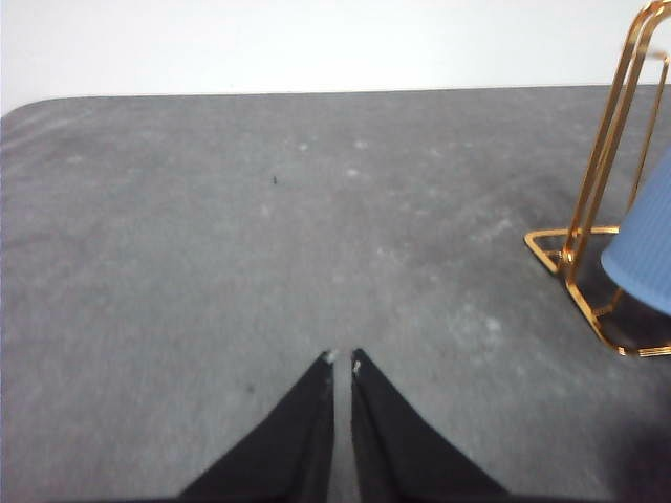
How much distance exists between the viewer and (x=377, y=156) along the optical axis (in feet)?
1.671

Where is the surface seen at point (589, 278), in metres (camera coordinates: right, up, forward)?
(0.173, -0.019, 0.336)

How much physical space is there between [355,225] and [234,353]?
0.160m

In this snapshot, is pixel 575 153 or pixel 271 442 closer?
pixel 271 442

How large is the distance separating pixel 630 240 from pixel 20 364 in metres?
0.343

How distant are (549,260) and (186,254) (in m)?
0.270

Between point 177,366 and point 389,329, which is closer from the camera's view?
point 177,366

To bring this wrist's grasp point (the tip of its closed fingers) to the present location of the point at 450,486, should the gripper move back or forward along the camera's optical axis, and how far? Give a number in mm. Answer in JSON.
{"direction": "back", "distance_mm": 55}

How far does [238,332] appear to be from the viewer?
0.292 metres

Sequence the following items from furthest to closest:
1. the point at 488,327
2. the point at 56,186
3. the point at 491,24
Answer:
the point at 491,24, the point at 56,186, the point at 488,327

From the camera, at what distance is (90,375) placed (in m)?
0.265

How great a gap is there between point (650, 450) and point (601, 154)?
0.165 metres

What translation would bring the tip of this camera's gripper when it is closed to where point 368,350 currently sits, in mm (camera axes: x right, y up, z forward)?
(14, -29, 157)

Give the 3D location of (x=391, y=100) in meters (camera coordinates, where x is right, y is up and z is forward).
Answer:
(0.067, 0.212, 0.666)

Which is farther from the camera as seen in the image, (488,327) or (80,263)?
(80,263)

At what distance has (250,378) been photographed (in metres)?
0.263

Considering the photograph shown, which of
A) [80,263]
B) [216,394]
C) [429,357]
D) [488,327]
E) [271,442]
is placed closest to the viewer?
[271,442]

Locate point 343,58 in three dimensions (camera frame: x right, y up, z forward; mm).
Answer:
(0, 271, 668)

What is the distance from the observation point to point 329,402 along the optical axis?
4.06 inches

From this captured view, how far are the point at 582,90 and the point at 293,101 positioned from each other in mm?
420

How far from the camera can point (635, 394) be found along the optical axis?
0.256 m

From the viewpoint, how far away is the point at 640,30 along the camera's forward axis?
26.0cm

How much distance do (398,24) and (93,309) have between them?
1.771 feet

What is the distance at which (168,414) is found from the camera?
0.803 ft

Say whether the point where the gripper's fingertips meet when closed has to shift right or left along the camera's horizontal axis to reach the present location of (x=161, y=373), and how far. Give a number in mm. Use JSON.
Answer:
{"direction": "left", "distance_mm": 102}

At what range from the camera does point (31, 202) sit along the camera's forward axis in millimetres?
427

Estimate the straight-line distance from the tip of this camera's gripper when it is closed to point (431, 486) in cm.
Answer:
5.6
